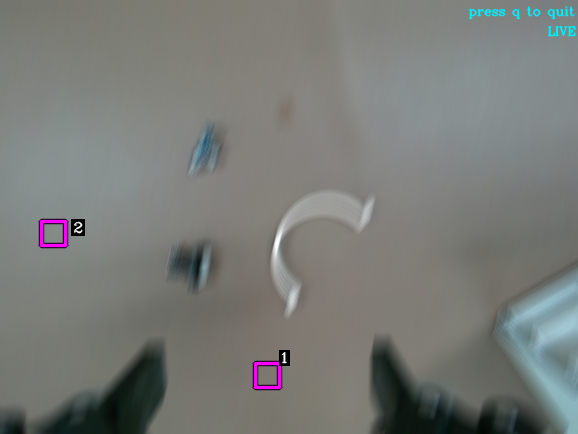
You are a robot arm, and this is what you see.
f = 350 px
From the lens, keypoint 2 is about 56 centimeters away.
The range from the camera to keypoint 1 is 58 centimeters.
